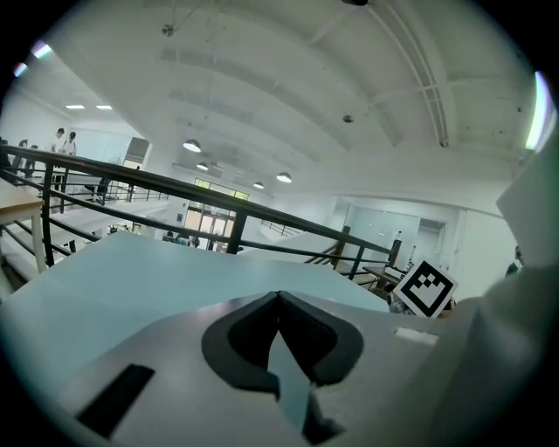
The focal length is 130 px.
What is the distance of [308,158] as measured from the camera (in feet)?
15.852

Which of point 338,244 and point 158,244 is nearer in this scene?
point 158,244

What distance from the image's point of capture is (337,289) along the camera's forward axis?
55.5cm

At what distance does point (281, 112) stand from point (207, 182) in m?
5.048

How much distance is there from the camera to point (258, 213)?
2.386 feet

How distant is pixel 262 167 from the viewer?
6.457 meters

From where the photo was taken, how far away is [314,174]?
4.929 meters

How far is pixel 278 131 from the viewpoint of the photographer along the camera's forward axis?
3.871m

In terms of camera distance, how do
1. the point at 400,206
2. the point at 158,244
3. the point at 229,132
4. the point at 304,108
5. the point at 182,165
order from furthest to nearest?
the point at 182,165 > the point at 229,132 > the point at 400,206 > the point at 304,108 > the point at 158,244

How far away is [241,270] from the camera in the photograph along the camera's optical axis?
50.5cm

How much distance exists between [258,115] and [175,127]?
343.9 centimetres

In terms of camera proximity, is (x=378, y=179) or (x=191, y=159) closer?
(x=378, y=179)

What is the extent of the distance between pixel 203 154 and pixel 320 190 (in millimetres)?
5724

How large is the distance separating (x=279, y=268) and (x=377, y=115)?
3.480m

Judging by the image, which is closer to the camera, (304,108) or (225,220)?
(304,108)

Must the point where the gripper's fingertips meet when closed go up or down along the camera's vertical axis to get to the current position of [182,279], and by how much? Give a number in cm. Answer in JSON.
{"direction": "down", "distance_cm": 10.9}

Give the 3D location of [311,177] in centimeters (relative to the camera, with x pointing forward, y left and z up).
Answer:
(505.6, -127.7, 184.8)

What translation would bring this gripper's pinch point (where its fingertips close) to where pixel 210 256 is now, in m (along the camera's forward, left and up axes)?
(0.422, 0.314, -0.091)

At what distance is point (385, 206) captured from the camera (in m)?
3.768

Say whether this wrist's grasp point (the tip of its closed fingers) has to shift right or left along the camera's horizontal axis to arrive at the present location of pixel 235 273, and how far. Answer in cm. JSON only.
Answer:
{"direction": "left", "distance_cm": 17.4}

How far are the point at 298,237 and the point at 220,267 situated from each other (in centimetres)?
259.7

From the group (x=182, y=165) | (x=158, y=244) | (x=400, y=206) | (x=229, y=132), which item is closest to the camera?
(x=158, y=244)

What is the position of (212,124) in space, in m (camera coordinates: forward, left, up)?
(3.825, 2.436, 3.619)

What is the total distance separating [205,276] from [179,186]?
1.463 ft

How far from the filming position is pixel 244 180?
257.61 inches

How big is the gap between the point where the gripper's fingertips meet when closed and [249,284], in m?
0.366

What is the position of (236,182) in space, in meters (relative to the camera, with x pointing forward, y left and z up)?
(6.495, 2.252, 2.161)
